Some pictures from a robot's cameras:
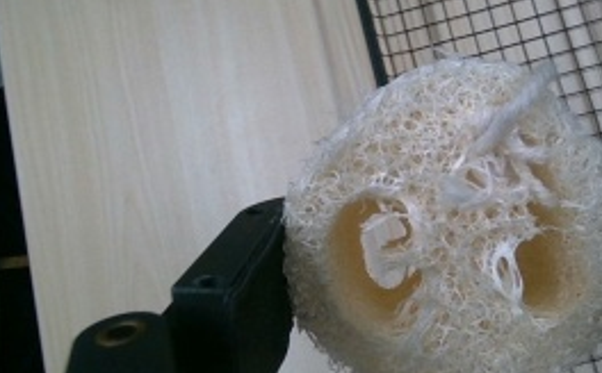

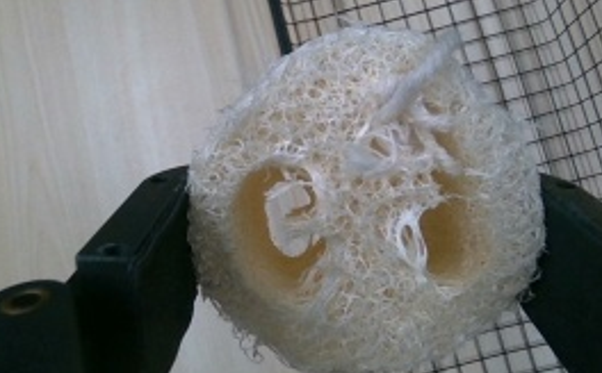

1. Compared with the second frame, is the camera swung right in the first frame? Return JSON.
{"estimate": "no"}
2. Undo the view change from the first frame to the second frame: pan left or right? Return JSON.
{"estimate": "left"}
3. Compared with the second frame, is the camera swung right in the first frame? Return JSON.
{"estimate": "no"}
